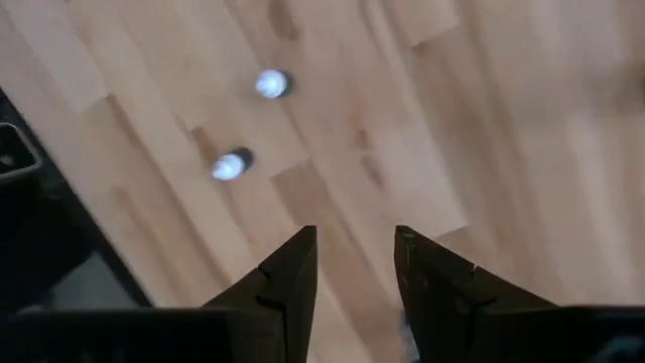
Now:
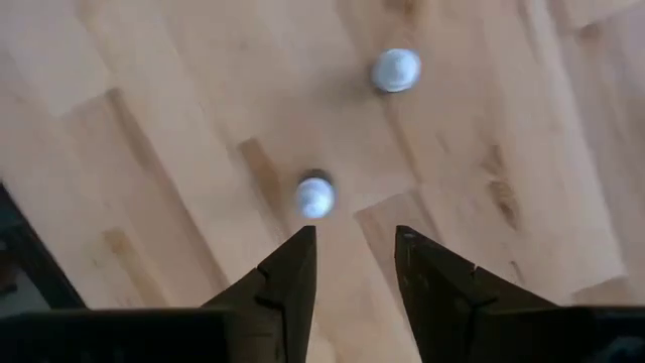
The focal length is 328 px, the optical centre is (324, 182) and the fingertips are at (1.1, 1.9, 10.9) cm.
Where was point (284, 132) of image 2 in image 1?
[219, 122]
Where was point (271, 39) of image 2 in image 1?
[205, 58]
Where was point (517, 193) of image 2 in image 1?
[383, 165]
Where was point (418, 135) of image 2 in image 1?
[308, 123]
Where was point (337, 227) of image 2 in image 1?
[258, 187]
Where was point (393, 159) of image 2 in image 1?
[292, 140]
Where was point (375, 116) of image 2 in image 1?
[276, 111]
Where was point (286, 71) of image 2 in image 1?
[216, 79]
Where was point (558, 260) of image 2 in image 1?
[418, 215]
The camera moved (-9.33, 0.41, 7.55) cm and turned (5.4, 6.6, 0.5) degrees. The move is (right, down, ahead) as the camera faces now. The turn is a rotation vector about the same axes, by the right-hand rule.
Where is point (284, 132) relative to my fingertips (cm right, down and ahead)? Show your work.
Match in image 1: (219, 122)
Lens distortion: small
With the camera's turn undone = (219, 122) rotated by (-5.4, -6.6, -0.5) degrees = (177, 153)
Disparity in x = 177 - 284 = -107 px
Pixels from centre = 177 - 324 = -147 px
Depth = (focal length × move right - pixels from centre × move ahead) / disparity = (328 × (-9.33) - (-147) × 7.55) / (-107) = (-3060.24 - (-1109.85)) / (-107) = -1950.39 / (-107) = 18.2 cm
Right of the camera = (x - centre x) × depth / focal length = (284 - 324) × 18.2 / 328 = -2.2 cm
Down from the camera = (y - centre y) × depth / focal length = (132 - 182) × 18.2 / 328 = -2.8 cm
From the fingertips = (right, down, depth) - fingertips = (-2.2, -2.8, 18.2) - (1.1, 1.9, 10.9) = (-3.3, -4.7, 7.3) cm
Is that point where the fingertips would close? no
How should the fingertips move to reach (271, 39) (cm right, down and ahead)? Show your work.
Match in image 1: (205, 58)
Lens distortion: small
With the camera's turn undone = (205, 58) rotated by (-5.4, -6.6, -0.5) degrees = (164, 88)
Disparity in x = 164 - 271 = -107 px
Pixels from centre = 164 - 324 = -160 px
Depth = (focal length × move right - pixels from centre × move ahead) / disparity = (328 × (-9.33) - (-160) × 7.55) / (-107) = (-3060.24 - (-1208)) / (-107) = -1852.24 / (-107) = 17.3 cm
Right of the camera = (x - centre x) × depth / focal length = (271 - 324) × 17.3 / 328 = -2.8 cm
Down from the camera = (y - centre y) × depth / focal length = (39 - 182) × 17.3 / 328 = -7.5 cm
From the fingertips = (right, down, depth) - fingertips = (-2.8, -7.5, 17.3) - (1.1, 1.9, 10.9) = (-3.9, -9.4, 6.4) cm
Is that point where the fingertips would close? no
